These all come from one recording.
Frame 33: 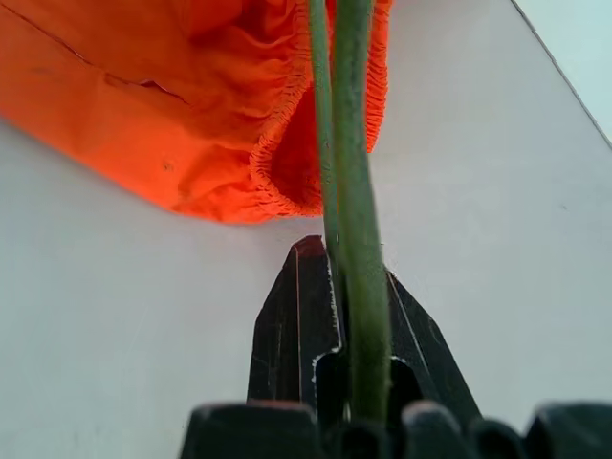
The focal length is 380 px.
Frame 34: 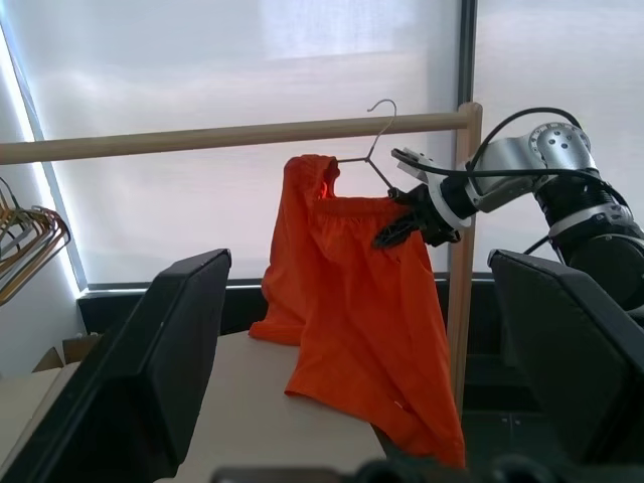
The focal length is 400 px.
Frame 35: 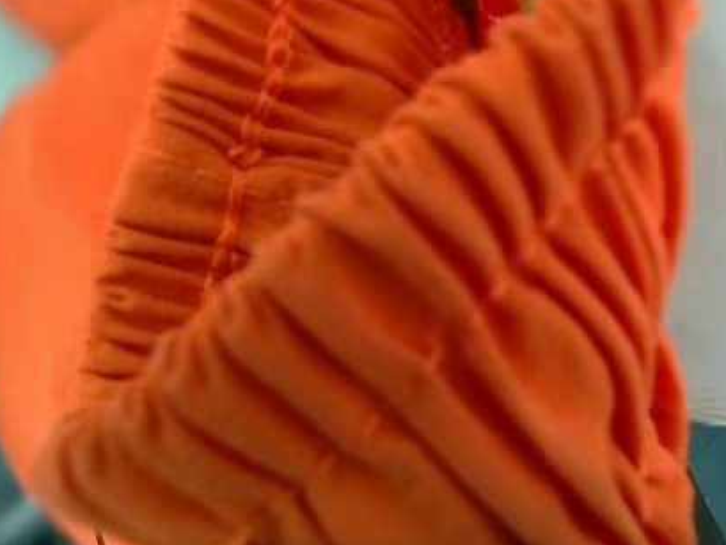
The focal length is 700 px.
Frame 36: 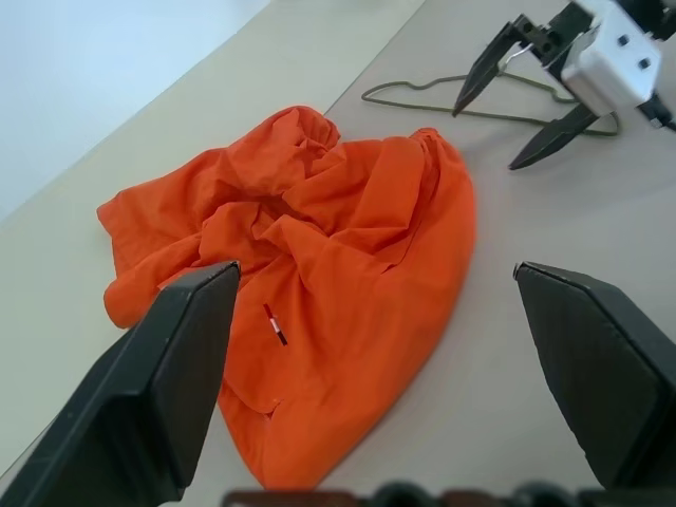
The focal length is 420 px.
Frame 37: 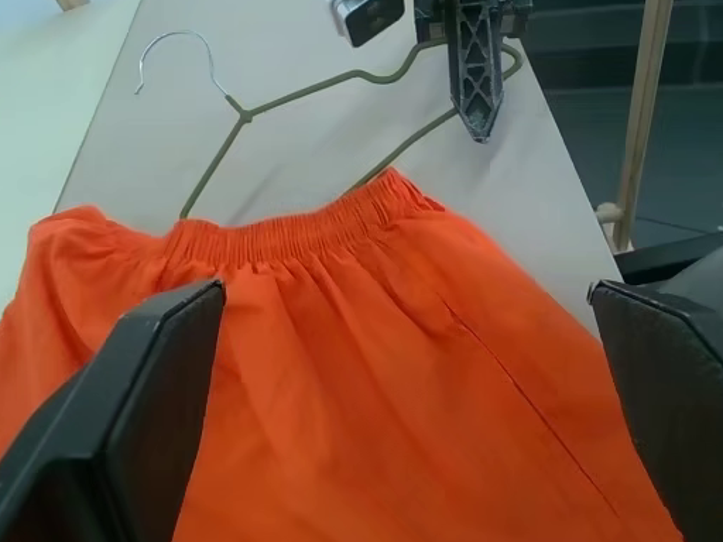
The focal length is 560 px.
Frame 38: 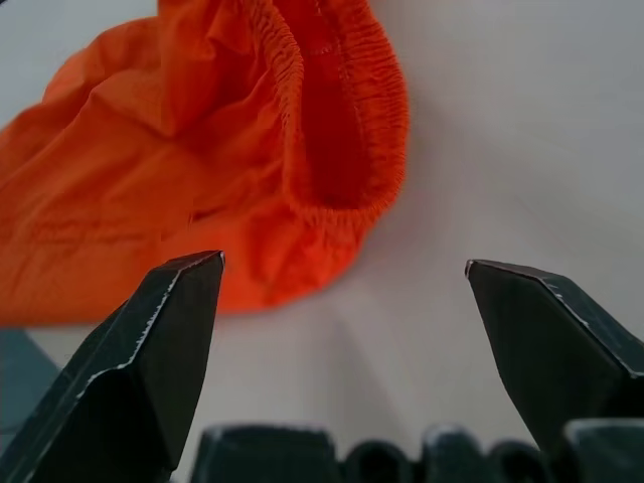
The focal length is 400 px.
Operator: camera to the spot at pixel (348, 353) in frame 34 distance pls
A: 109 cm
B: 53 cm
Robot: B
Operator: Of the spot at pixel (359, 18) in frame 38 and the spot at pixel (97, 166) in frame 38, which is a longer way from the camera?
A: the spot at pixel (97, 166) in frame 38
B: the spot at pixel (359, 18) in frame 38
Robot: A
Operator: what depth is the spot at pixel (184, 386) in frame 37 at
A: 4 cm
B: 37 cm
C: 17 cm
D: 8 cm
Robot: D
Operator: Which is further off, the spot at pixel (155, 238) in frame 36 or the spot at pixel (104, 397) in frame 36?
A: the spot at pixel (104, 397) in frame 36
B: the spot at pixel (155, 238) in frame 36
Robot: B
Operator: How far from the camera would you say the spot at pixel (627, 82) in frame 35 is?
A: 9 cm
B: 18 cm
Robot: A
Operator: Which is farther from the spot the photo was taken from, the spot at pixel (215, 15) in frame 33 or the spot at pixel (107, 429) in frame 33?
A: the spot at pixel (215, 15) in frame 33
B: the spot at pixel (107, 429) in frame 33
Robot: A
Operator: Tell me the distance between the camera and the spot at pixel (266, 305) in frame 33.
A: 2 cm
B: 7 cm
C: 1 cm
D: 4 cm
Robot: B
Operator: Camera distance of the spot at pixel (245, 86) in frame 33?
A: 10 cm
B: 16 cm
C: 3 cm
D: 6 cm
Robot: B
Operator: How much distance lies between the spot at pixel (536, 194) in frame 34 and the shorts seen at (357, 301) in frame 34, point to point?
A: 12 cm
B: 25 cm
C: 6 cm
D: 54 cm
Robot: B
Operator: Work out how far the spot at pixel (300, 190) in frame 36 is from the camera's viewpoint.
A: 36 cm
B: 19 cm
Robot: A
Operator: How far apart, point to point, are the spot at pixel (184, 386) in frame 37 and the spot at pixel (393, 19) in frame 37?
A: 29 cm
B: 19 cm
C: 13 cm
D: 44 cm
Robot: A
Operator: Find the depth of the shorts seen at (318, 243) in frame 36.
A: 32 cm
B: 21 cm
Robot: A
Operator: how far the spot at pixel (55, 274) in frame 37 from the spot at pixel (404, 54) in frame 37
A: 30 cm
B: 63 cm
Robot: A
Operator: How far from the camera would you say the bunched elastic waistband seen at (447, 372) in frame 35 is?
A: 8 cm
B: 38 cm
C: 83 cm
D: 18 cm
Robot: A
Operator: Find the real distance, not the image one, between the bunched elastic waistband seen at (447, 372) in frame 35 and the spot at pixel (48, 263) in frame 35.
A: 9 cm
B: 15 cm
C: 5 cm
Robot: B
